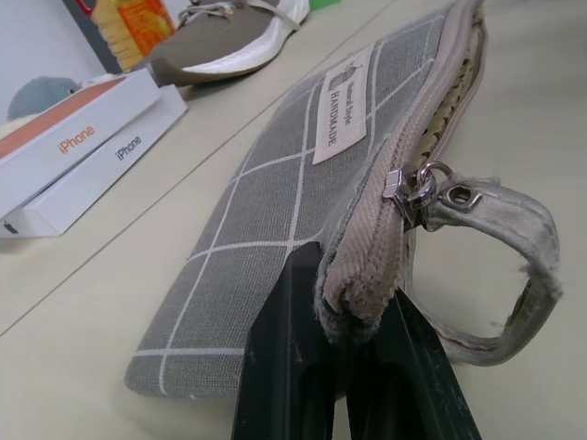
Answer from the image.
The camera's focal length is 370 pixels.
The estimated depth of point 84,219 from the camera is 0.25 m.
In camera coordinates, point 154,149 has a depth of 0.31 m.
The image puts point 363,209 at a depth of 0.07 m.
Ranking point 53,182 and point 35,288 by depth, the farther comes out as point 53,182.
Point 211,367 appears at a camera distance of 0.10 m.
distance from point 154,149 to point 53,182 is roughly 0.08 m
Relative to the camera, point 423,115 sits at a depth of 0.08 m.
